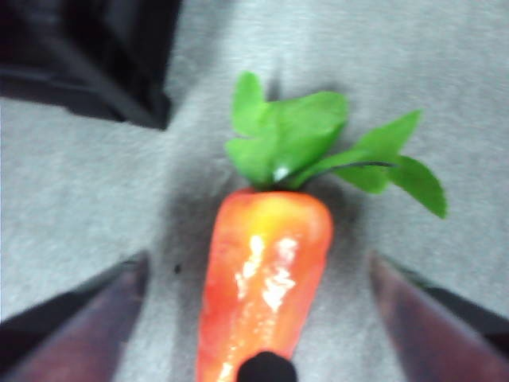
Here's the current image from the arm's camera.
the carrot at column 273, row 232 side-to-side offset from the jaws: right: 0.4cm
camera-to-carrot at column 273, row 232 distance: 11.0cm
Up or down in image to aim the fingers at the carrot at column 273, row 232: up
